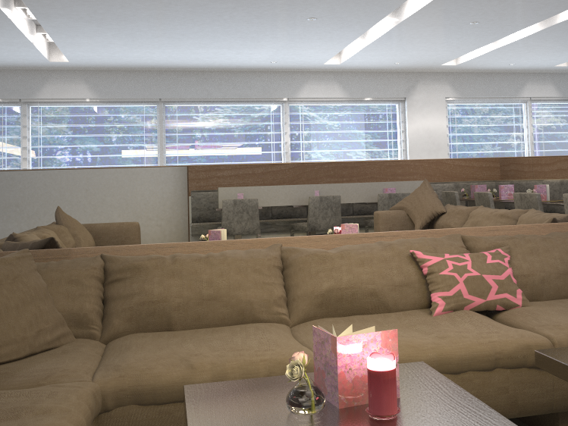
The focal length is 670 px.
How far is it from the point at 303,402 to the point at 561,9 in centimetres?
583

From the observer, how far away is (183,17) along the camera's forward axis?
620cm

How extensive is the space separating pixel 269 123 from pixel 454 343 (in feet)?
24.9

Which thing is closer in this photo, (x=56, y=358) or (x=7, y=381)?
(x=7, y=381)

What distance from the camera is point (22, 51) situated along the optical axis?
7631 mm

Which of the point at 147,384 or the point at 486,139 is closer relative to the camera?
the point at 147,384

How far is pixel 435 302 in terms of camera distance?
258 centimetres

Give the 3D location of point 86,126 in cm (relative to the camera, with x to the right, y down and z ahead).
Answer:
(-266, -117, 915)

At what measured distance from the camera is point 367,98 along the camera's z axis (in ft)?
31.8

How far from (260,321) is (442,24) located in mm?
5051

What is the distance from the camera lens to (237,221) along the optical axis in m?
2.90

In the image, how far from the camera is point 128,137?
364 inches

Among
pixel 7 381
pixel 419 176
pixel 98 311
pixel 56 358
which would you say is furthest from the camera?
pixel 419 176

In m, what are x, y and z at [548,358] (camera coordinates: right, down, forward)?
(0.74, 0.41, 1.90)

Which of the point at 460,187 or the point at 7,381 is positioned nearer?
the point at 7,381

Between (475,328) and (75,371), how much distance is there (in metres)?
1.31

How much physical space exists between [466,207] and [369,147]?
22.5ft

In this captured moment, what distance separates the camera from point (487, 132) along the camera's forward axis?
10.2m

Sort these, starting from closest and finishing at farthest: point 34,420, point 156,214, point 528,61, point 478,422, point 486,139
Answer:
point 478,422 → point 34,420 → point 156,214 → point 528,61 → point 486,139

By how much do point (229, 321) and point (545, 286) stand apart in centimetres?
130

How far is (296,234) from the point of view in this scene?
2.95m

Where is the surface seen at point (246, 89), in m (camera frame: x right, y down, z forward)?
(-0.52, -1.74, 9.34)

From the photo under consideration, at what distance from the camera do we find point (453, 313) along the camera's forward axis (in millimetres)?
2567
